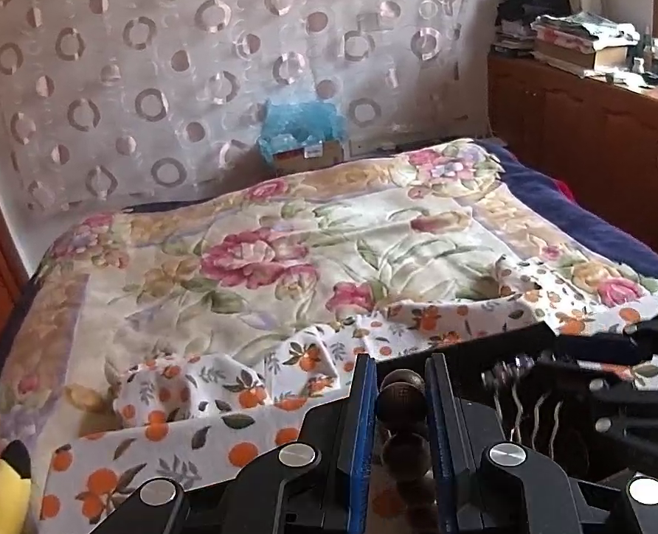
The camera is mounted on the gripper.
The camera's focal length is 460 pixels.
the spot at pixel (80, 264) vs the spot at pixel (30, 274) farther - the spot at pixel (30, 274)
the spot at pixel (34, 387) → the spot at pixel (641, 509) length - 34.7 in
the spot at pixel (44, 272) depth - 42.9 in
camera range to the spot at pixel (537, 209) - 43.2 in
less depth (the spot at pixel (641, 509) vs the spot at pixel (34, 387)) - the spot at pixel (641, 509)
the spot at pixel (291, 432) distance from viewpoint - 12.2 in
